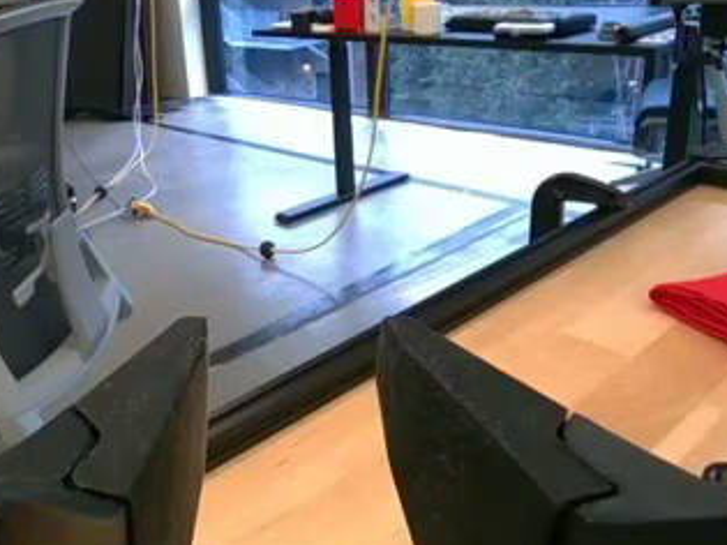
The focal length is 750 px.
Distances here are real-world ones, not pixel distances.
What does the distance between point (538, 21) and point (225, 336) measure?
49.43 inches

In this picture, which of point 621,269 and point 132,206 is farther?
point 132,206

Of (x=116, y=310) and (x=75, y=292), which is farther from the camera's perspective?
(x=116, y=310)

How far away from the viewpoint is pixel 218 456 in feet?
1.280

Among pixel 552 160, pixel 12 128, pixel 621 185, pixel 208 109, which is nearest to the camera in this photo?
pixel 621 185

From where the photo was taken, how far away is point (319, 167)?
3.648m

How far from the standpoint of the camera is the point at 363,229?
2.909m

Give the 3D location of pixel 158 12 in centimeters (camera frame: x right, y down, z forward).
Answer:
(-132.3, -168.2, 460.1)

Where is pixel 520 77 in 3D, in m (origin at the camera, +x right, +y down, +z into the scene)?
(0.709, -0.907, 3.584)

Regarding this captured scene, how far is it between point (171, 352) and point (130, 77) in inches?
182.89

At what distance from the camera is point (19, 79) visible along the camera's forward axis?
1.118 m

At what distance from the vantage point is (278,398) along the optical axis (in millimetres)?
428

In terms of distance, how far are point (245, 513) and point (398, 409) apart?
0.286 meters

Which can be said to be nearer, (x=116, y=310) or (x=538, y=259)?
(x=538, y=259)

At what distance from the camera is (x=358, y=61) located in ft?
12.020

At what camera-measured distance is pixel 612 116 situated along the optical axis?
11.182 feet

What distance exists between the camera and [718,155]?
0.803m

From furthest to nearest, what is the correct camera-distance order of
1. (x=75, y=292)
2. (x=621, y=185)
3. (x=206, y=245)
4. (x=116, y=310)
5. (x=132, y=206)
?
(x=132, y=206) → (x=206, y=245) → (x=116, y=310) → (x=75, y=292) → (x=621, y=185)

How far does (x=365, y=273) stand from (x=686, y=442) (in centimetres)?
212.0

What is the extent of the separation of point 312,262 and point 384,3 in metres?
0.899

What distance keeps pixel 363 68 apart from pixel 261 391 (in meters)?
3.445

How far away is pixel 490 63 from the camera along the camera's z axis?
364.2 cm

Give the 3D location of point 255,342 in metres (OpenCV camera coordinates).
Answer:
(-0.313, 0.199, 2.121)
